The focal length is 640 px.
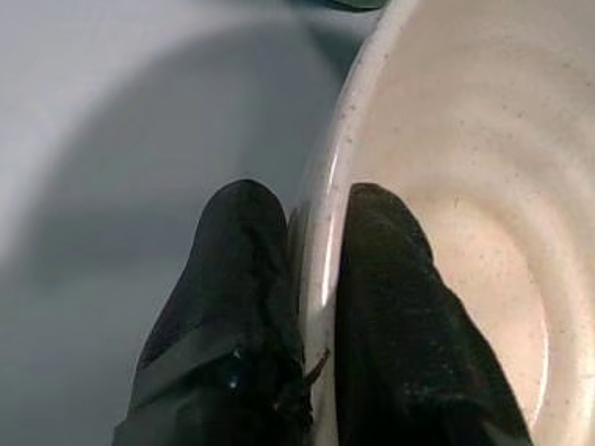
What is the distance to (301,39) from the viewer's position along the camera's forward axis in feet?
0.473

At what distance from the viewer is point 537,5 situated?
0.435ft

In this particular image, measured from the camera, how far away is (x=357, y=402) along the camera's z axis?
0.217 ft

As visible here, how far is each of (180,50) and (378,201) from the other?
0.217 ft

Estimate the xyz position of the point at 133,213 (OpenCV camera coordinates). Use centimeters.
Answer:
(-3.1, -0.2, 12.0)

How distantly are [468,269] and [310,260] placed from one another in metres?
0.093

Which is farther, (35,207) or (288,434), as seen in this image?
(35,207)

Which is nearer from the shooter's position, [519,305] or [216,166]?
[216,166]

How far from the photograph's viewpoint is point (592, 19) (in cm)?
13.9

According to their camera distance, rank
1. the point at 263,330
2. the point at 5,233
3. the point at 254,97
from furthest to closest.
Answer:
the point at 254,97 > the point at 5,233 > the point at 263,330

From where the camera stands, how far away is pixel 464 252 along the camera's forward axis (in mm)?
156

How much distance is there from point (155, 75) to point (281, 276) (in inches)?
2.79

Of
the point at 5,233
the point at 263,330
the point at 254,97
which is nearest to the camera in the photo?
the point at 263,330

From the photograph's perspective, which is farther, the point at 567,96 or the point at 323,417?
the point at 567,96

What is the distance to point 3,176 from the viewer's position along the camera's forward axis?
4.27 inches

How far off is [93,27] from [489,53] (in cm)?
8.4

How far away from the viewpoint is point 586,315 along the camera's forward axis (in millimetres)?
168

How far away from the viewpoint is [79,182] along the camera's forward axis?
11.5 cm

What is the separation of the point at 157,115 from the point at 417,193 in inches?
2.41

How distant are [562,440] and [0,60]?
5.98 inches

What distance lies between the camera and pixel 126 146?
0.396ft

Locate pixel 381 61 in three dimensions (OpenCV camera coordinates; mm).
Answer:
(11, -21, 81)

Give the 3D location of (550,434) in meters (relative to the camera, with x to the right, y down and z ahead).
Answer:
(0.060, 0.050, 0.162)
